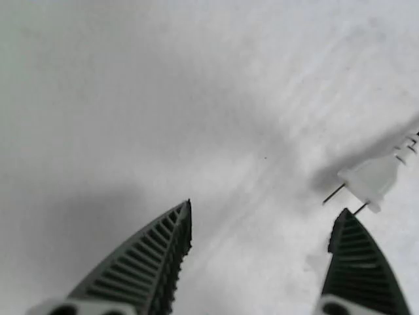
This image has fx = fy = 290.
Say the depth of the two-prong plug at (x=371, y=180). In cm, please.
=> 14.0 centimetres
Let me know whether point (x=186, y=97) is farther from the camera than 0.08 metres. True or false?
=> True
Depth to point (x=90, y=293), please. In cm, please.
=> 7.9 centimetres
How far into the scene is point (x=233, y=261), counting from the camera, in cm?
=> 15.2 centimetres
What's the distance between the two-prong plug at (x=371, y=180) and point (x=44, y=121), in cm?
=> 16.0 centimetres
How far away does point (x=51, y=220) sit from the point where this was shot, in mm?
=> 152 millimetres
